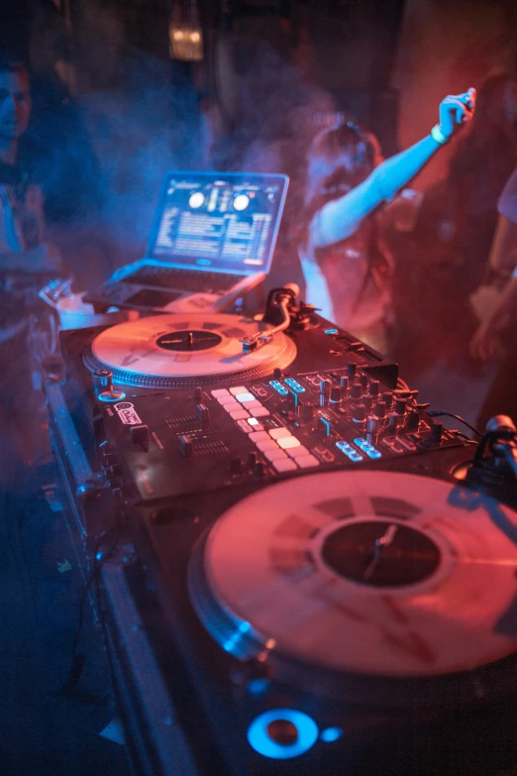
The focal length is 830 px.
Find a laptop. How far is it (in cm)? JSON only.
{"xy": [203, 244], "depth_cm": 170.9}
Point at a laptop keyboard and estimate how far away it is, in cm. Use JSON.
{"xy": [183, 279], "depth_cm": 166.4}
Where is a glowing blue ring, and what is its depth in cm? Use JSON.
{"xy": [279, 748], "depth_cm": 77.2}
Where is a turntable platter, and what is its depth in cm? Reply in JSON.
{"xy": [185, 351], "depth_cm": 130.3}
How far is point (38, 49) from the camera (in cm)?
183.9
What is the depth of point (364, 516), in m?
0.93
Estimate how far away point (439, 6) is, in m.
1.74
